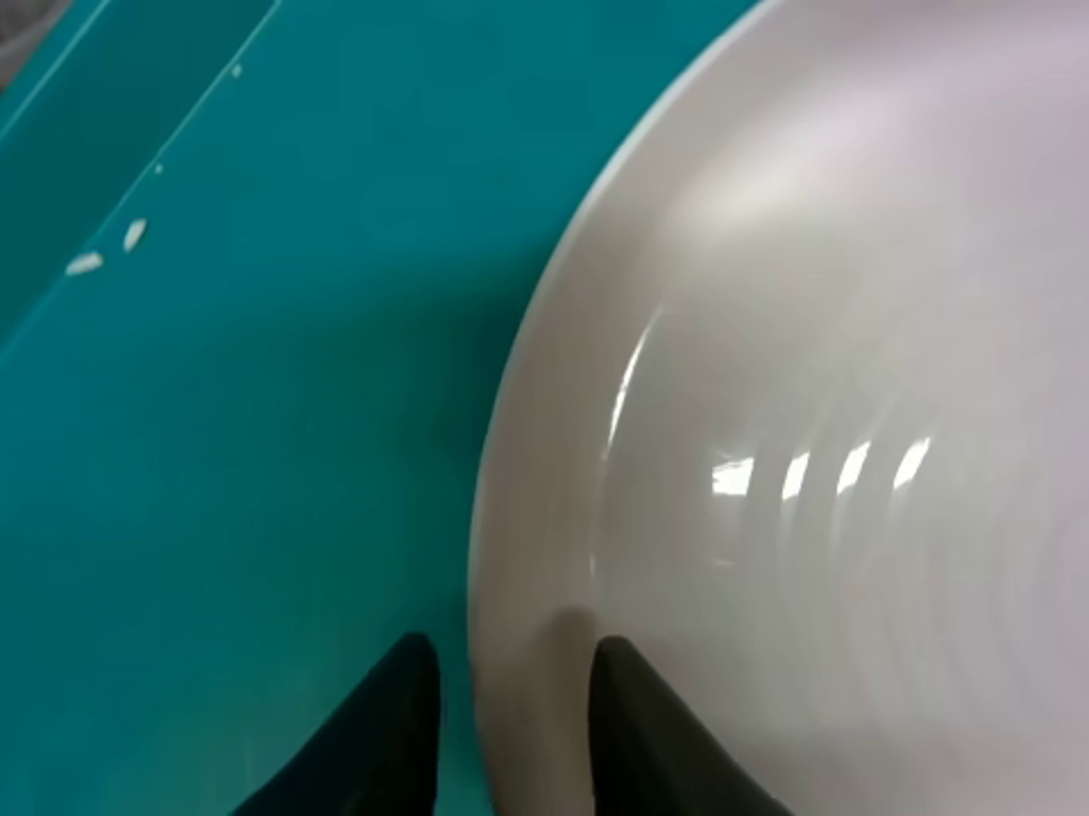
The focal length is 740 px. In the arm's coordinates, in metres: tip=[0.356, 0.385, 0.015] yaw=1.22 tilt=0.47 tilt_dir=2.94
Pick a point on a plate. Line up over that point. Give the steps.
Plate: at (881, 409)
Going straight down, the gripper lands at: (518, 641)
Offset right in the picture ~ 0.052 m
Offset up in the picture ~ 0.035 m
Picture right, in the arm's axes = (cos(yaw), sin(yaw)) = (cos(1.22), sin(1.22)) = (0.344, 0.939)
Picture up, in the arm's axes = (-sin(yaw), cos(yaw)) = (-0.939, 0.344)
Move = offset right * picture right + offset up * picture up = 0.052 * (0.344, 0.939) + 0.035 * (-0.939, 0.344) = (-0.015, 0.061) m
Goal = tip + move = (0.356, 0.385) + (-0.015, 0.061) = (0.341, 0.446) m
Length of the move = sqrt((-0.015)**2 + 0.061**2) = 0.063 m
Lined up before the move (within 0.02 m)? 0.063 >= 0.02, so no
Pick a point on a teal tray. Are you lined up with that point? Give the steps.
Teal tray: at (180, 454)
Going straight down, the gripper lands at: (518, 641)
Offset right in the picture ~ -0.056 m
Offset up in the picture ~ 0.027 m
Picture right, in the arm's axes = (cos(yaw), sin(yaw)) = (cos(1.22), sin(1.22)) = (0.344, 0.939)
Picture up, in the arm's axes = (-sin(yaw), cos(yaw)) = (-0.939, 0.344)
Move = offset right * picture right + offset up * picture up = -0.056 * (0.344, 0.939) + 0.027 * (-0.939, 0.344) = (-0.045, -0.043) m
Goal = tip + move = (0.356, 0.385) + (-0.045, -0.043) = (0.311, 0.342) m
Length of the move = sqrt((-0.045)**2 + (-0.043)**2) = 0.062 m
Lined up (within 0.02 m)? 0.062 >= 0.02, so no
